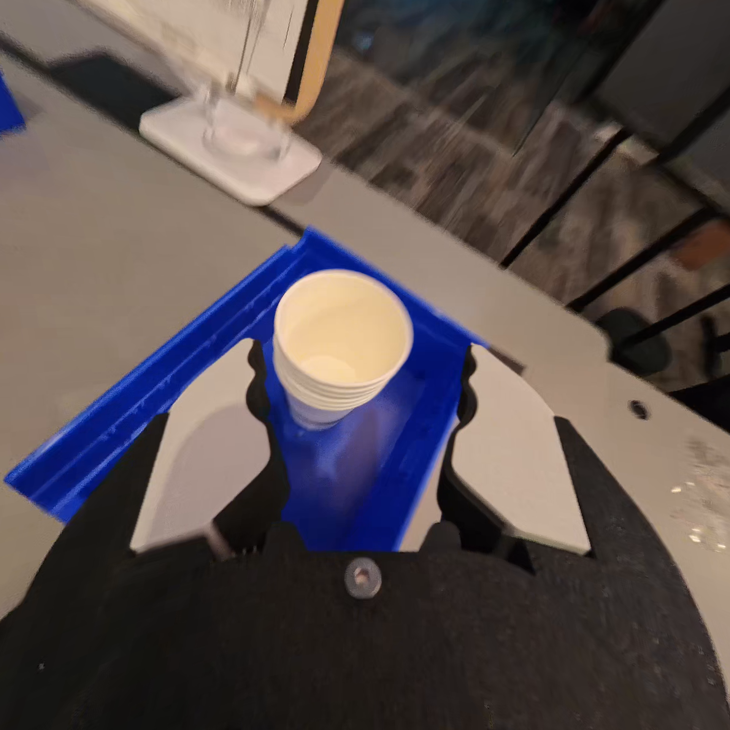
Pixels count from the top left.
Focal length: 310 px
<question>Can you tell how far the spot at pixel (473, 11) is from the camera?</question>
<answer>Approx. 143.3 inches.</answer>
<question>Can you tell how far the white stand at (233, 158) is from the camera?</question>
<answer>Approx. 18.0 inches.</answer>
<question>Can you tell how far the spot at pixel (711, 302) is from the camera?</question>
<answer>Approx. 50.7 inches.</answer>
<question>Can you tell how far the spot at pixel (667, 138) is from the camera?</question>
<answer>Approx. 24.3 inches.</answer>
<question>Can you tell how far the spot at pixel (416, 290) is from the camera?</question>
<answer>Approx. 17.4 inches.</answer>
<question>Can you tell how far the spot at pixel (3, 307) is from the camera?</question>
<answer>Approx. 11.7 inches.</answer>
